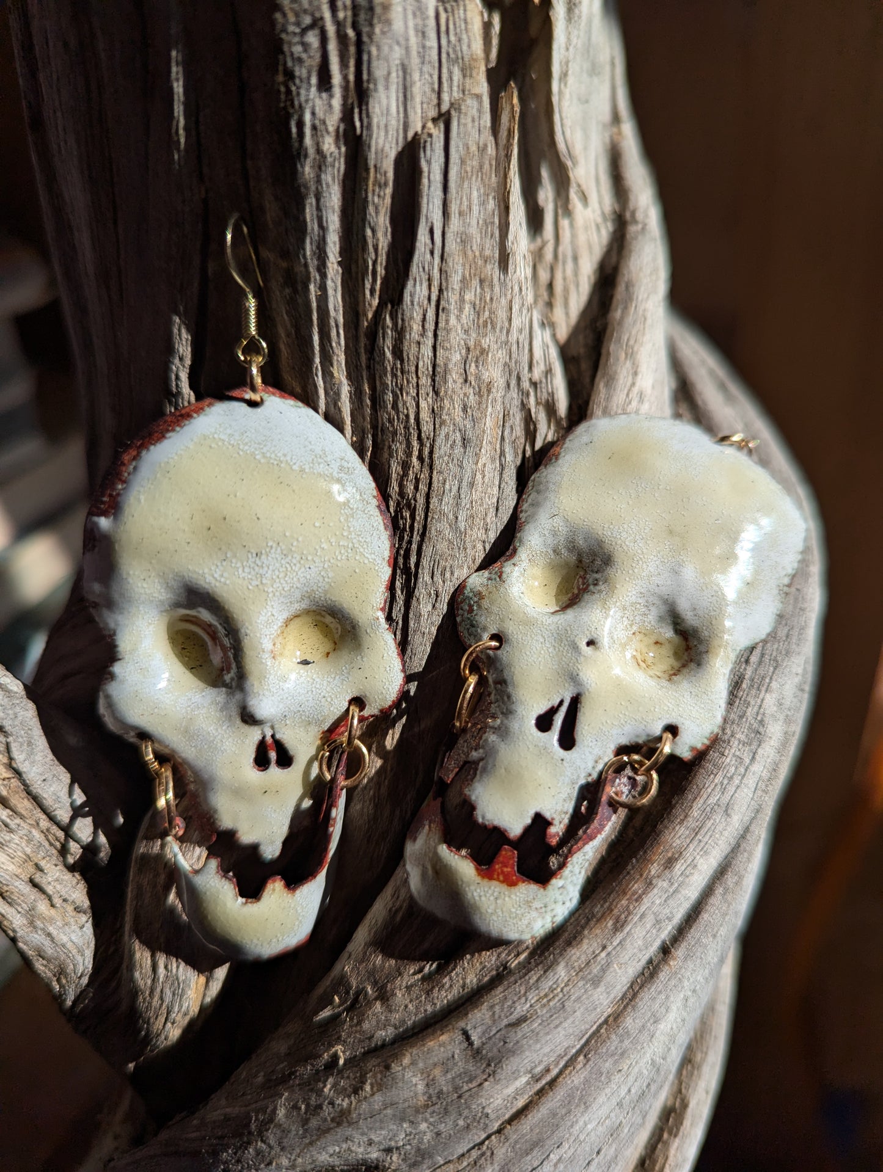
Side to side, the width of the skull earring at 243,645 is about 31 mm.
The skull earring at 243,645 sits 126 mm from the camera.
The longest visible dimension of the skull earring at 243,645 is 84 mm.
